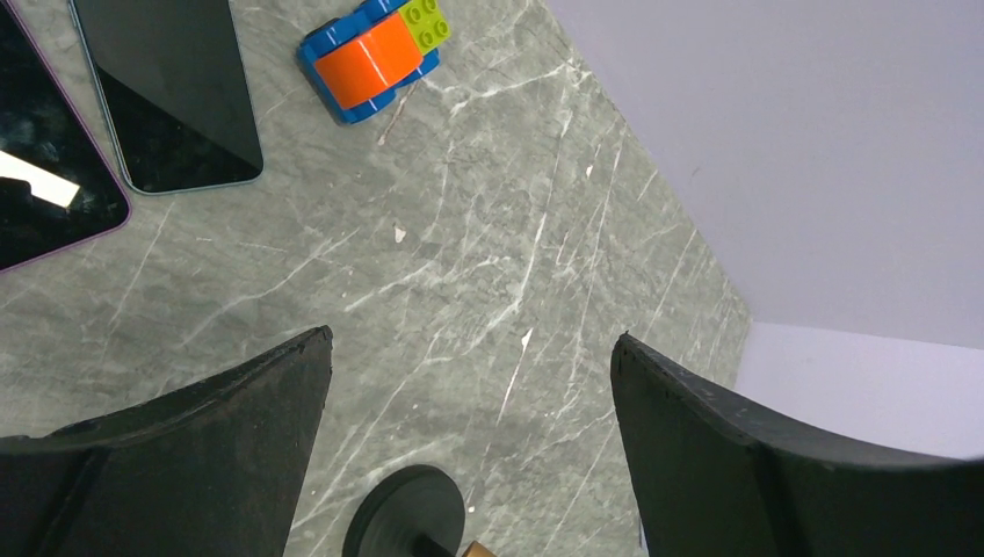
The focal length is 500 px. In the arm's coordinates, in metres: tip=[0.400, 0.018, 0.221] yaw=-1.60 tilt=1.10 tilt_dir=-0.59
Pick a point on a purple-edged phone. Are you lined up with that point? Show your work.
Purple-edged phone: pixel (63, 197)
Spot straight below the gripper: (227, 301)
Offset right in the picture ≈ -0.075 m
Offset up in the picture ≈ 0.053 m
Picture right, in the arm's axes = (cos(yaw), sin(yaw)) = (cos(-1.60), sin(-1.60)) = (-0.029, -1.000)
Picture up, in the arm's axes = (-sin(yaw), cos(yaw)) = (1.000, -0.029)
Move = offset right × picture right + offset up × picture up = -0.075 × (-0.029, -1.000) + 0.053 × (1.000, -0.029) = (0.055, 0.073) m
Goal = tip + move = (0.400, 0.018) + (0.055, 0.073) = (0.455, 0.091) m
Length of the move = √(0.055² + 0.073²) = 0.091 m
Lined up (within 0.02 m)? 0.091 ≥ 0.02, so no
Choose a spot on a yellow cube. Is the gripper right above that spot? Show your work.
Yellow cube: pixel (428, 23)
Spot straight below the gripper: (227, 301)
Offset right in the picture ≈ 0.109 m
Offset up in the picture ≈ 0.182 m
Picture right, in the arm's axes = (cos(yaw), sin(yaw)) = (cos(-1.60), sin(-1.60)) = (-0.029, -1.000)
Picture up, in the arm's axes = (-sin(yaw), cos(yaw)) = (1.000, -0.029)
Move = offset right × picture right + offset up × picture up = 0.109 × (-0.029, -1.000) + 0.182 × (1.000, -0.029) = (0.179, -0.114) m
Goal = tip + move = (0.400, 0.018) + (0.179, -0.114) = (0.579, -0.096) m
Length of the move = √(0.179² + (-0.114)²) = 0.212 m
Lined up (within 0.02 m)? 0.212 ≥ 0.02, so no
